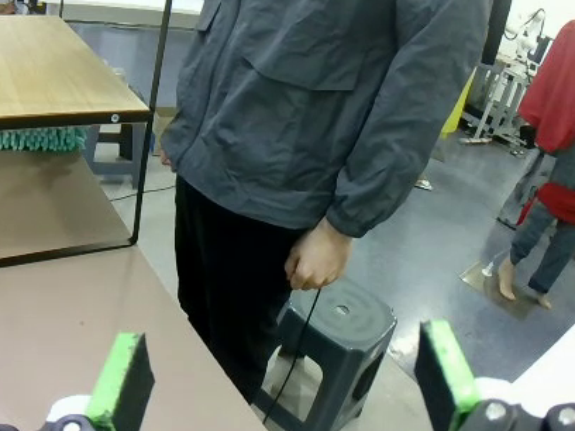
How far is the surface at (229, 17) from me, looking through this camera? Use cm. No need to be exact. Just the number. 67
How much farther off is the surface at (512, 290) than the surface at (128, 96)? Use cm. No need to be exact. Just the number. 183
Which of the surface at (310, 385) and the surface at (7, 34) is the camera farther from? surface at (310, 385)
